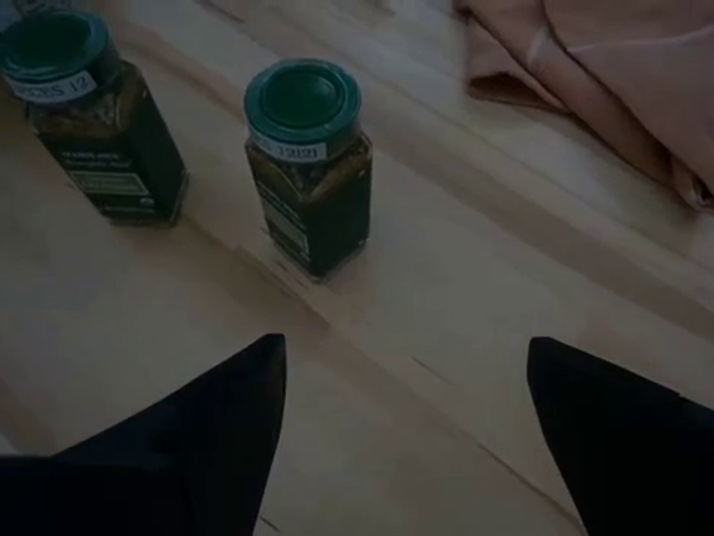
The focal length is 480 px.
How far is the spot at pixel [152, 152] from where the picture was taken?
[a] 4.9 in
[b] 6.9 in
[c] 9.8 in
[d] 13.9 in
c
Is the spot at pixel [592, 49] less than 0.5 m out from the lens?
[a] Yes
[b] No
a
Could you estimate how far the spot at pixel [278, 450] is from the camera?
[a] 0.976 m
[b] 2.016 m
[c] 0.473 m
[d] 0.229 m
d
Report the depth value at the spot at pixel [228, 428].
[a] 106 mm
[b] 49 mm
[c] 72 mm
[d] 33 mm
c
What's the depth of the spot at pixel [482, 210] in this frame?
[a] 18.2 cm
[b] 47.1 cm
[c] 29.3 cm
c
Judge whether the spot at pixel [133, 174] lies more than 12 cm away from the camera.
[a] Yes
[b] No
a
